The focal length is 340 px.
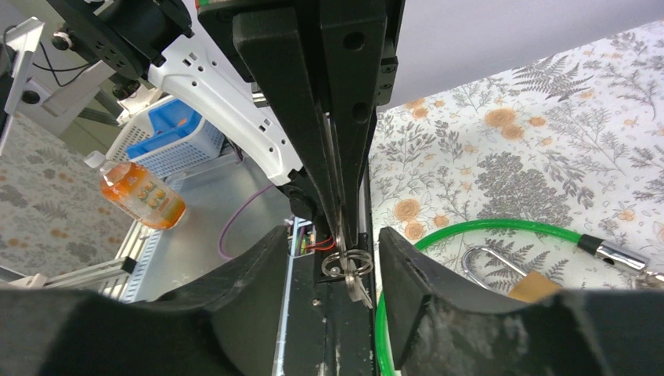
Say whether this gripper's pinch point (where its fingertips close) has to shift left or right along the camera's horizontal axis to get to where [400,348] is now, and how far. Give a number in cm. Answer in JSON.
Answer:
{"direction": "right", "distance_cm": 2.0}

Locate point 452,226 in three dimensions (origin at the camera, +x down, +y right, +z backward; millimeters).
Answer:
(46, 156, -451)

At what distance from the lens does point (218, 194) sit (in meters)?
0.735

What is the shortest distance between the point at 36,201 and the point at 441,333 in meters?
2.251

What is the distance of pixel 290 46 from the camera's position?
0.109m

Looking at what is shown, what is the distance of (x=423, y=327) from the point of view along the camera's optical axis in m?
0.074

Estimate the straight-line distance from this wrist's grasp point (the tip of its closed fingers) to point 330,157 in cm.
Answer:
3.4

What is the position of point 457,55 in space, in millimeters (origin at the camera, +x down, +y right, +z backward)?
(-263, 235, -647)

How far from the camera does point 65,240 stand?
5.822ft

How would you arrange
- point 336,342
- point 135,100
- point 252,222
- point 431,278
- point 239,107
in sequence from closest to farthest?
point 431,278 → point 239,107 → point 336,342 → point 252,222 → point 135,100

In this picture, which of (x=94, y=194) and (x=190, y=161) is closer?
(x=190, y=161)

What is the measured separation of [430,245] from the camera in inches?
17.94

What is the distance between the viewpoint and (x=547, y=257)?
1.267 ft

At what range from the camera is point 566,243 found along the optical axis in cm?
38.7

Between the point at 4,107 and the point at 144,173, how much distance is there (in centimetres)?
26.1

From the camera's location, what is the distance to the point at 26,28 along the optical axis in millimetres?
437

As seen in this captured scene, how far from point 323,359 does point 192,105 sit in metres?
0.341

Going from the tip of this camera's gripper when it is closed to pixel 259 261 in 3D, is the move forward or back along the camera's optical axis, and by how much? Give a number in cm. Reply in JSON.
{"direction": "back", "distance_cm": 5.0}

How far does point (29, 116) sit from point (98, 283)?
167.0 centimetres

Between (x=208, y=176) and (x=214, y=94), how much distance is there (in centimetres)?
46.0

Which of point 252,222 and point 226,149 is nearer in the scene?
point 252,222

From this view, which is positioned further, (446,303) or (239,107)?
(239,107)

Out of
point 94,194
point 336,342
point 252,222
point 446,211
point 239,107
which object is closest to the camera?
point 239,107

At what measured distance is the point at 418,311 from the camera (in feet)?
0.254

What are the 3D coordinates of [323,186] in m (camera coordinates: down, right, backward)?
(-0.003, -0.005, -0.159)

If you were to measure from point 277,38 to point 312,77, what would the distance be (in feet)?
0.070

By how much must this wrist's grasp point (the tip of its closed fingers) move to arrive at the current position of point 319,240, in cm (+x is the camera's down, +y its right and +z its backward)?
(5.7, -2.4, -37.8)
